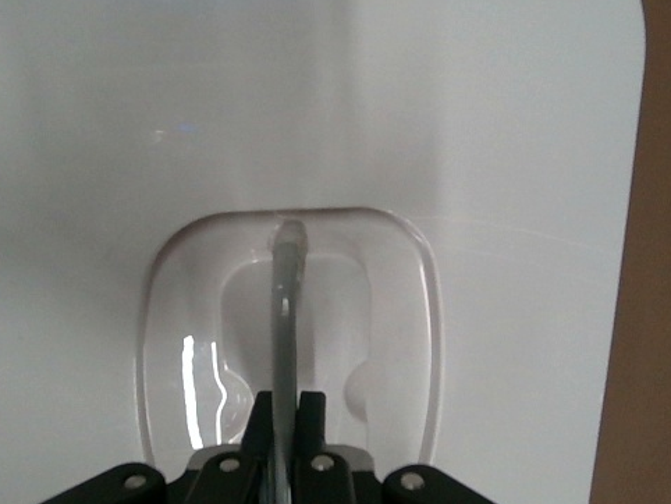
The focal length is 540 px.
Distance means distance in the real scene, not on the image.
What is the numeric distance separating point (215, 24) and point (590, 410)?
18.0cm

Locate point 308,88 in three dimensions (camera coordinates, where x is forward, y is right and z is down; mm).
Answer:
(153, -8, -47)

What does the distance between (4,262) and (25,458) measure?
6.1cm

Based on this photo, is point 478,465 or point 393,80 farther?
point 478,465

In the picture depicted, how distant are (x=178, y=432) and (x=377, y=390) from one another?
0.066 metres

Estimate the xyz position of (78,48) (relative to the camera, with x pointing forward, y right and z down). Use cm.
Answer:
(13.9, -6.8, -5.4)

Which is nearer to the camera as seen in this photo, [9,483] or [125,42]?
[125,42]

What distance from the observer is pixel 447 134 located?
167mm

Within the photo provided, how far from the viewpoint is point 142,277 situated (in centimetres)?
16.3

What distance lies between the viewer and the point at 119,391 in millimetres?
167

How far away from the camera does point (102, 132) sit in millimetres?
148

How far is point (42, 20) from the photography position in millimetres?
134

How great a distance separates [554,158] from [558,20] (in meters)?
0.042

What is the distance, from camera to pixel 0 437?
0.527 ft

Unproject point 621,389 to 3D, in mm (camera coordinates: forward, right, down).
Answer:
(449, 235, 113)

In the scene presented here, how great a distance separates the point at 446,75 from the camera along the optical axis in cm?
16.0

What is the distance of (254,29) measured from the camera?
0.472 ft

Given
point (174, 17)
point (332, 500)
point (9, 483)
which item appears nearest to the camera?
point (332, 500)

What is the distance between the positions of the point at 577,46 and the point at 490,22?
0.094 ft

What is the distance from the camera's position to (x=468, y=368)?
189mm

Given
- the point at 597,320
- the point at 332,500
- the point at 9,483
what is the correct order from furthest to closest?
the point at 597,320 > the point at 9,483 > the point at 332,500

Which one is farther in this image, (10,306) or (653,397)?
(653,397)

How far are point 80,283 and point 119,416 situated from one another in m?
0.044
